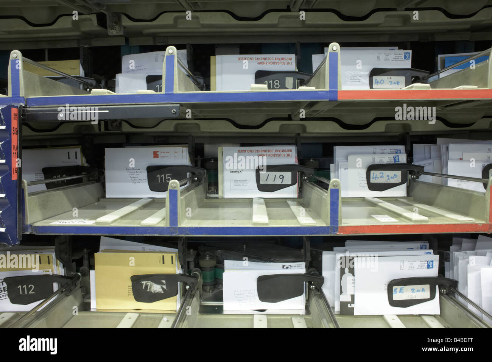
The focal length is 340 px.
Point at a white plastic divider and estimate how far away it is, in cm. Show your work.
Pixel: (438, 210)
Edge pixels: (397, 198), (474, 220)
Span in the image = √((474 - 397)² + (220 - 198)²) = 80 px
Physical span ≈ 20.1 cm
Depth = focal length · physical span / span in the image = 340 · 20.1 / 80 = 85.4 cm
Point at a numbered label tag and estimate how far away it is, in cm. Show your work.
Pixel: (64, 173)
Edge pixels: (44, 178), (92, 170)
Span in the image = √((92 - 44)² + (178 - 170)²) = 49 px
Physical span ≈ 15.0 cm
Depth = focal length · physical span / span in the image = 340 · 15.0 / 49 = 104.1 cm
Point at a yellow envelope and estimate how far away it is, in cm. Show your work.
Pixel: (121, 281)
Edge pixels: (96, 283), (178, 268)
Span in the image = √((178 - 96)² + (283 - 268)²) = 83 px
Physical span ≈ 22.9 cm
Depth = focal length · physical span / span in the image = 340 · 22.9 / 83 = 93.8 cm
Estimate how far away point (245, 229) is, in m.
0.784
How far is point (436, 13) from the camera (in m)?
1.005
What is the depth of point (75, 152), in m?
1.063
